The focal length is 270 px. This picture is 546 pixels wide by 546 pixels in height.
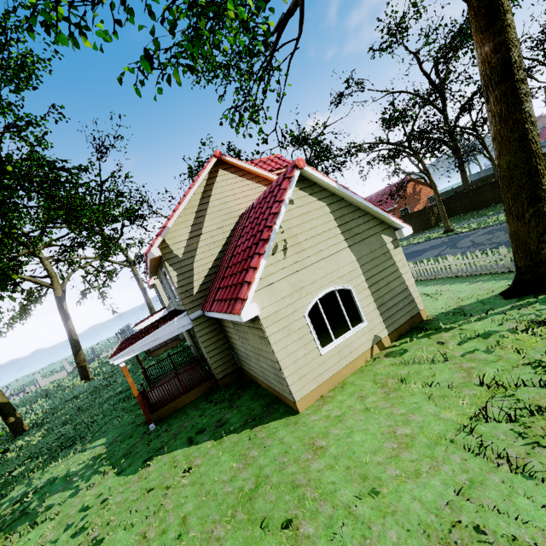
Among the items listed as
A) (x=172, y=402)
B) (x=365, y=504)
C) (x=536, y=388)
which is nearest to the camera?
(x=365, y=504)

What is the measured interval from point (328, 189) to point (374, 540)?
8151mm

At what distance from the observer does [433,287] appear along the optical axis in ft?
41.7

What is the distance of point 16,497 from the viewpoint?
972 centimetres

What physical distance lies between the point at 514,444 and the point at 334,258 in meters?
5.64

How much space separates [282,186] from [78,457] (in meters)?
13.0

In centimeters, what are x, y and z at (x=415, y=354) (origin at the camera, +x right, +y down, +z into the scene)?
(418, 238, 798)

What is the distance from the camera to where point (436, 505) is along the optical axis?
4.04m

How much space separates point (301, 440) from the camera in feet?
21.4

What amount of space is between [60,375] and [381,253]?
145 ft

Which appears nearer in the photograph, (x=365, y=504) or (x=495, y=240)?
(x=365, y=504)

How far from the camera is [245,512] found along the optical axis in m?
5.29

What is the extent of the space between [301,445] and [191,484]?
9.58 feet

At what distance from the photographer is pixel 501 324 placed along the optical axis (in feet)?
25.1

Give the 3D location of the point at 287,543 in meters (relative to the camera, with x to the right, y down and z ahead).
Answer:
(0.24, 4.34, 4.38)

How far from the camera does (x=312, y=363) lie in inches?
310

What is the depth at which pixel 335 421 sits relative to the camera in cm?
667

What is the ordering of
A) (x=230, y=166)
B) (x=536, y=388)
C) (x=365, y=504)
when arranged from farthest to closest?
(x=230, y=166), (x=536, y=388), (x=365, y=504)

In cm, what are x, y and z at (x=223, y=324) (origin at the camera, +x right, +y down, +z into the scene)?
(-213, 220, 1164)

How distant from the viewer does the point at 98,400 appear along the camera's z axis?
1769 centimetres

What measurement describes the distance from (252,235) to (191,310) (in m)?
4.77

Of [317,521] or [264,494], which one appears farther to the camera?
[264,494]

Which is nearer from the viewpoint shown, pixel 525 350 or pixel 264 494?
pixel 264 494
